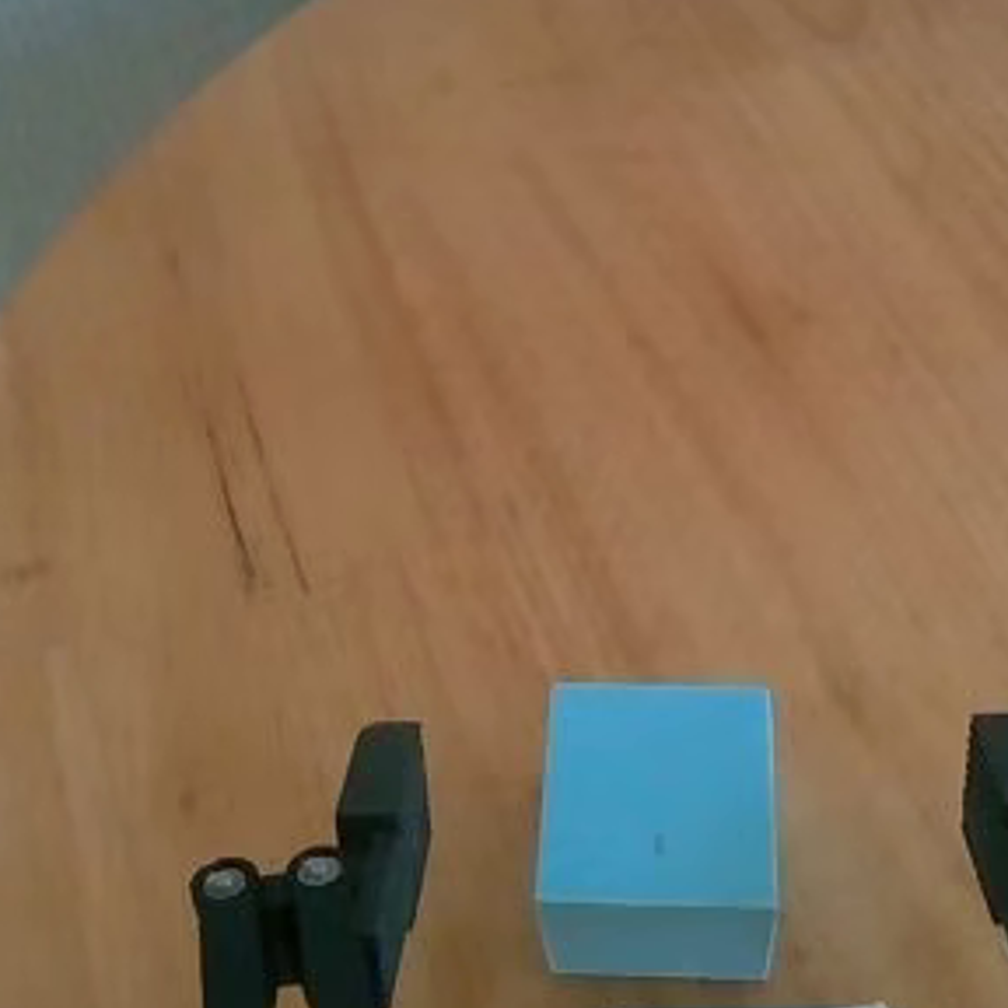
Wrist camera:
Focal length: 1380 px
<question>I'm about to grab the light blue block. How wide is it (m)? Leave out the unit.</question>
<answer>0.030</answer>
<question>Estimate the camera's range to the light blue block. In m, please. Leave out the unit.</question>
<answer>0.172</answer>
